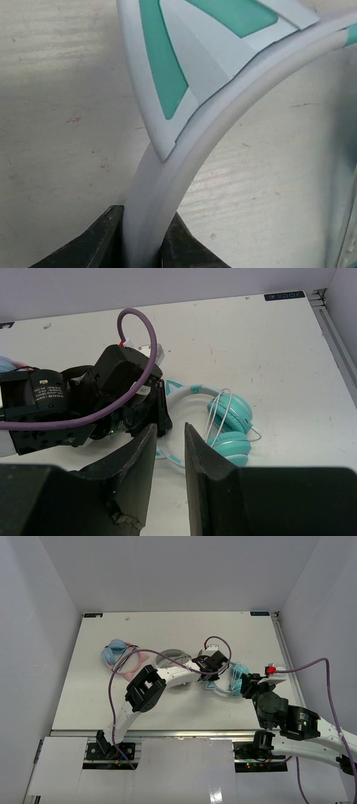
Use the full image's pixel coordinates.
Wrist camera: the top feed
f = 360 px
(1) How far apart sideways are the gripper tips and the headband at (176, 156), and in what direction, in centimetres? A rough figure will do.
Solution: right 1 cm
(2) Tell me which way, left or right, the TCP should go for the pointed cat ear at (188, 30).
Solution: right
